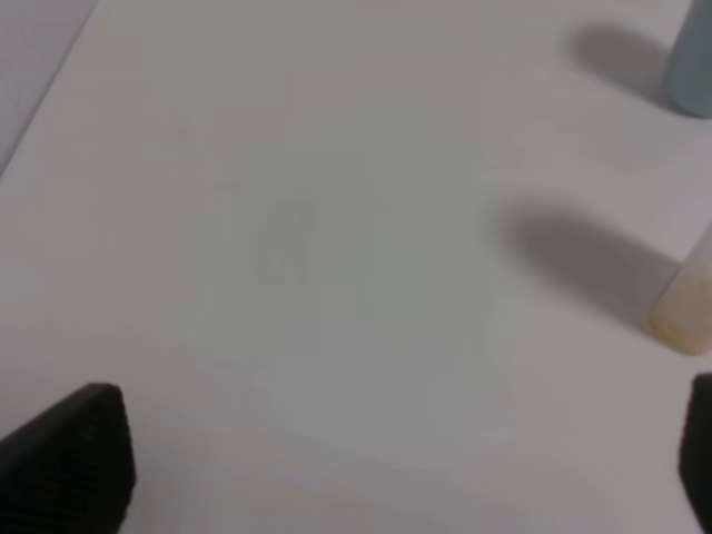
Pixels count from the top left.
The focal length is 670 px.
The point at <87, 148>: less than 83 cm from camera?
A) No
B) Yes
B

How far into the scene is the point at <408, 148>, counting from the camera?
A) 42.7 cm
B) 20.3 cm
A

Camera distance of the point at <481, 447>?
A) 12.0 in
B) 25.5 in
A

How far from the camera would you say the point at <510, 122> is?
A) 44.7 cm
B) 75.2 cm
A

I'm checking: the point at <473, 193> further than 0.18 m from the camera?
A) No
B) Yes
B

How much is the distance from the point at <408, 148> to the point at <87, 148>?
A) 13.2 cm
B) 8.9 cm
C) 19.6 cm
C

